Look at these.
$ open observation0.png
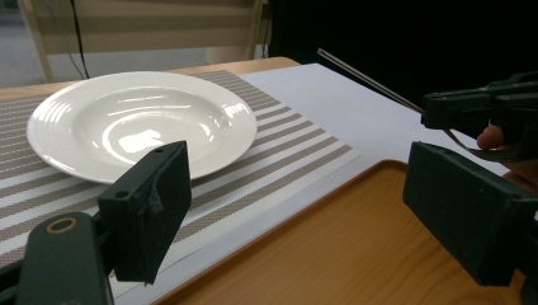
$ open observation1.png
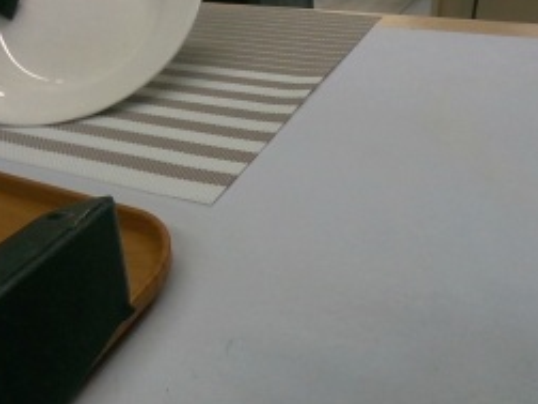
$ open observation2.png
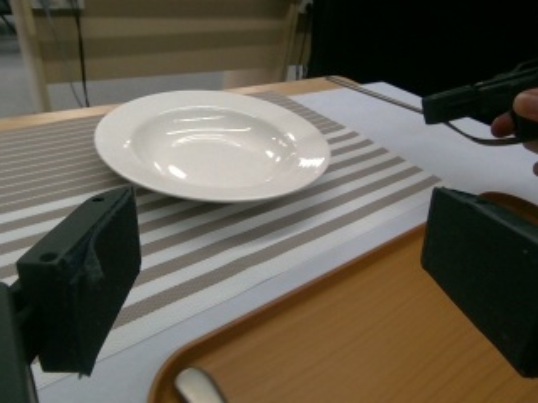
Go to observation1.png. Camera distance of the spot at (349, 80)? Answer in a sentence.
The distance from the camera to the spot at (349, 80) is 326 mm.

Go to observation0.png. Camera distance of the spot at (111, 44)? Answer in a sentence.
From where the picture was taken, the spot at (111, 44) is about 1345 mm away.

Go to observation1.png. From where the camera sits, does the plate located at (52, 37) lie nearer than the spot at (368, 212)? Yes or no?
no

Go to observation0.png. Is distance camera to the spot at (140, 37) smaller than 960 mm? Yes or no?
no

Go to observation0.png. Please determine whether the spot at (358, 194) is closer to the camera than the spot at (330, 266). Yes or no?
no

